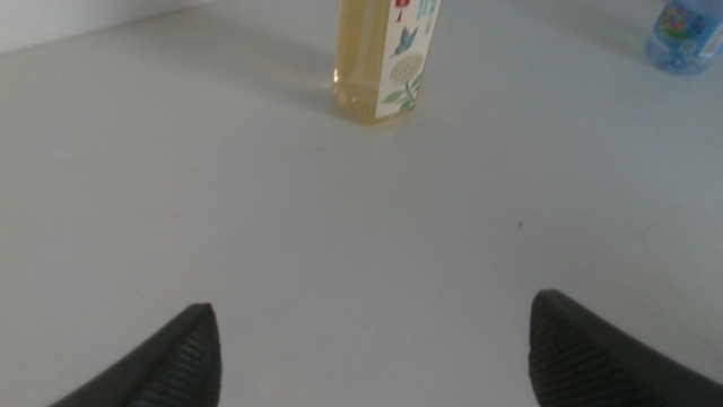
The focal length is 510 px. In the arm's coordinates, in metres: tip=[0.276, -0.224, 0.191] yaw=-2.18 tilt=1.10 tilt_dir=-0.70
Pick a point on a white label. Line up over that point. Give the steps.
White label: at (408, 63)
Going straight down, the gripper lands: below the picture
Error right in the picture ≈ 0.051 m
Error up in the picture ≈ 0.283 m
Picture right, in the arm's axes = (cos(yaw), sin(yaw)) = (cos(-2.18), sin(-2.18)) = (-0.572, -0.820)
Picture up, in the arm's axes = (-sin(yaw), cos(yaw)) = (0.820, -0.572)
Move = error right * picture right + error up * picture up = 0.051 * (-0.572, -0.820) + 0.283 * (0.820, -0.572) = (0.203, -0.204) m
New position = tip + move = (0.276, -0.224) + (0.203, -0.204) = (0.479, -0.428) m
Length of the move = sqrt(0.203^2 + (-0.204)^2) = 0.288 m
Lined up before moving (within 0.02 m)? 0.288 >= 0.02, so no
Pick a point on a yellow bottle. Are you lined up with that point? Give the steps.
Yellow bottle: at (385, 26)
Going straight down, the gripper lands: below the picture
Error right in the picture ≈ 0.026 m
Error up in the picture ≈ 0.265 m
Picture right, in the arm's axes = (cos(yaw), sin(yaw)) = (cos(-2.18), sin(-2.18)) = (-0.572, -0.820)
Picture up, in the arm's axes = (-sin(yaw), cos(yaw)) = (0.820, -0.572)
Move = error right * picture right + error up * picture up = 0.026 * (-0.572, -0.820) + 0.265 * (0.820, -0.572) = (0.202, -0.173) m
New position = tip + move = (0.276, -0.224) + (0.202, -0.173) = (0.478, -0.397) m
Length of the move = sqrt(0.202^2 + (-0.173)^2) = 0.266 m
Lined up (within 0.02 m)? 0.266 >= 0.02, so no
